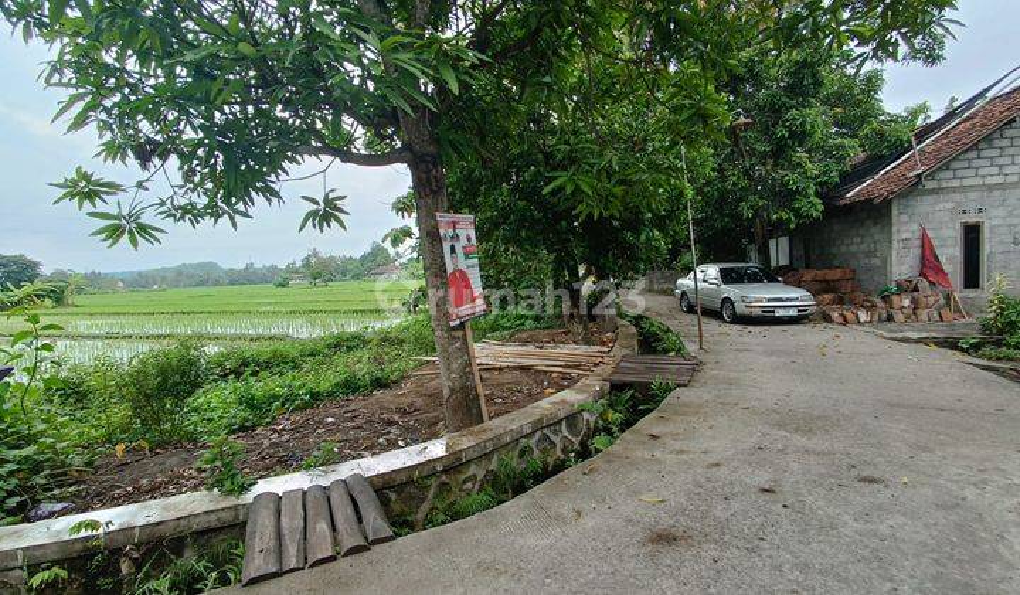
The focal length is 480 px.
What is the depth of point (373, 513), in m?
2.617
